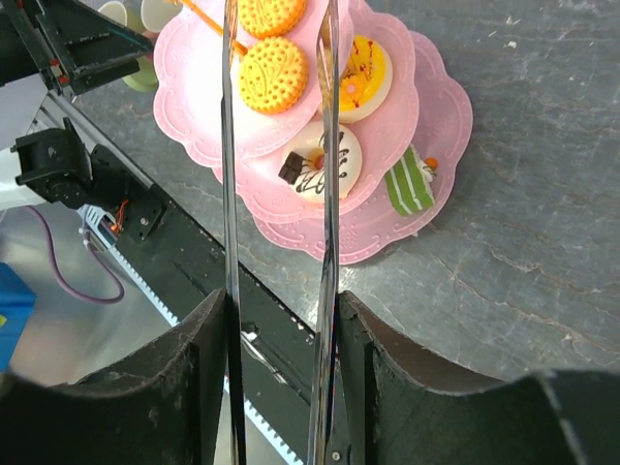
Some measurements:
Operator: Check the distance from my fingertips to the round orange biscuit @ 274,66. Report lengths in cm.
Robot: about 16.5 centimeters
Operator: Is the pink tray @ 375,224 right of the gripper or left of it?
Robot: right
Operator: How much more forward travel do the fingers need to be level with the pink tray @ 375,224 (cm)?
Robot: about 20.6 centimeters
